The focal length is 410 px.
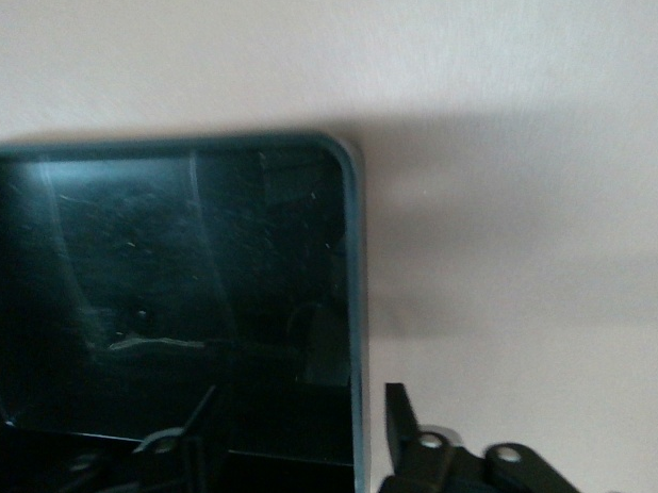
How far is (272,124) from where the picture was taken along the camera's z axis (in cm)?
21.6

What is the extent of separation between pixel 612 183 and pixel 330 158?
13.6 cm

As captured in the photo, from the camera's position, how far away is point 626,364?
0.713ft

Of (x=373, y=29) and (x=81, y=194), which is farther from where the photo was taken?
(x=81, y=194)

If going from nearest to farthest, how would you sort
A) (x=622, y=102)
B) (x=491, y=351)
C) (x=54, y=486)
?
(x=54, y=486)
(x=622, y=102)
(x=491, y=351)

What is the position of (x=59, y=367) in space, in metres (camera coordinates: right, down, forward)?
(-0.194, 0.087, 0.296)

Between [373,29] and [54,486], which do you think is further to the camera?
[373,29]

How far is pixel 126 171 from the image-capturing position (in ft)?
0.75

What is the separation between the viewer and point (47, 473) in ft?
0.33

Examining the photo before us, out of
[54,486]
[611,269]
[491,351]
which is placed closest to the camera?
[54,486]

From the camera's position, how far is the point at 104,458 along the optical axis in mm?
107

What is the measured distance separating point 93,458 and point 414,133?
7.07 inches

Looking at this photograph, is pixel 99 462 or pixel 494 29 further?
pixel 494 29

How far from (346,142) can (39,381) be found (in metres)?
0.29

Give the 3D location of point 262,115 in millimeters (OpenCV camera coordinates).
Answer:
(-35, -68, 215)

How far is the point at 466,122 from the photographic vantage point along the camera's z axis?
0.644ft

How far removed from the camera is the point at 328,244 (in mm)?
220

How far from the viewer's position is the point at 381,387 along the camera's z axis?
254 millimetres

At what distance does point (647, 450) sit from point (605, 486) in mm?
35

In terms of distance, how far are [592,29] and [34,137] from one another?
0.30m

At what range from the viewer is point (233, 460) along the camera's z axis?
0.27m

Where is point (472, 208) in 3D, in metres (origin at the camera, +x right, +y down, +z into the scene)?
(0.073, -0.019, 0.208)

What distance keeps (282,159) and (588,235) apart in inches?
6.18
